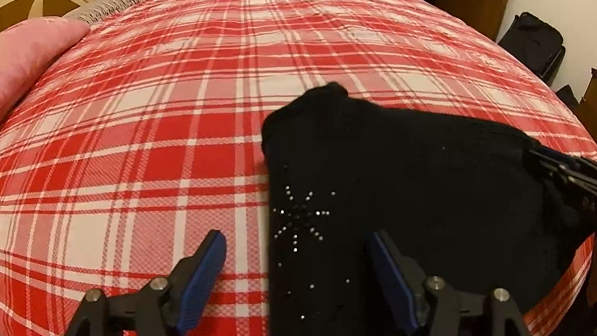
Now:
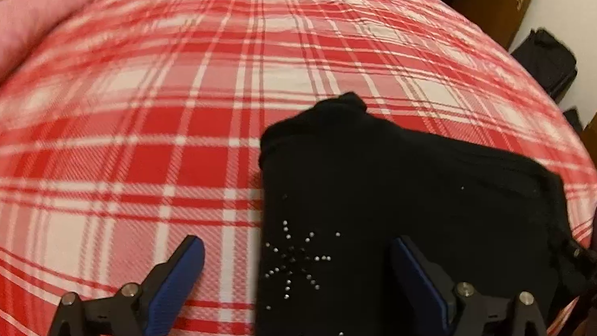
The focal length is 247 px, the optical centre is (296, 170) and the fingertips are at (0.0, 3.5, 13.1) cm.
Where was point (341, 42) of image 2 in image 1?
[327, 48]
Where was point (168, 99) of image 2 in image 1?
[176, 110]
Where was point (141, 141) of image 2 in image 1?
[156, 146]
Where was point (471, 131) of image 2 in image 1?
[454, 111]
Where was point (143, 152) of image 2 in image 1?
[158, 154]
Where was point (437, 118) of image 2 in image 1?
[421, 104]
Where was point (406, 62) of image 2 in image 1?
[389, 60]
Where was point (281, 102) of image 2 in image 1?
[277, 104]
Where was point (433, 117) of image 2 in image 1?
[416, 103]
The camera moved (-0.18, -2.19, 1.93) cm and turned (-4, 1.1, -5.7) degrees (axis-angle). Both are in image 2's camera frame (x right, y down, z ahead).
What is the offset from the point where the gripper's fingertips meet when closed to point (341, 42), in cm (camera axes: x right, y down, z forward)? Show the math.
Match in image 1: (327, 48)
Lens distortion: too large to triangulate
Estimated depth ≈ 28.3 cm
Right of the camera ≈ 5.8 cm
Down from the camera ≈ -16.6 cm
From the fingertips = (right, down, depth) - fingertips = (5.8, -16.6, 28.3) - (0.0, 3.5, 13.1) = (5.8, -20.1, 15.2) cm
Between the fingers? no
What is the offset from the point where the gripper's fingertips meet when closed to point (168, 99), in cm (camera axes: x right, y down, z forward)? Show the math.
Match in image 1: (176, 110)
Lens distortion: large, but it has little effect on this depth
Corrected for the turn = (176, 110) rotated by (4, -1.1, 5.7) degrees = (175, 78)
Parallax in y = 78 - 99 = -21 px
Pixels from centre = 78 - 170 = -92 px
Depth = (focal length × move down - pixels from centre × move ahead) / parallax = (247 × (-2.19) - (-92) × 1.93) / (-21) = (-540.93 - (-177.56)) / (-21) = -363.37 / (-21) = 17.3 cm
Right of the camera ≈ -10.3 cm
Down from the camera ≈ -5.7 cm
From the fingertips = (right, down, depth) - fingertips = (-10.3, -5.7, 17.3) - (0.0, 3.5, 13.1) = (-10.3, -9.2, 4.2) cm
Between the fingers? no
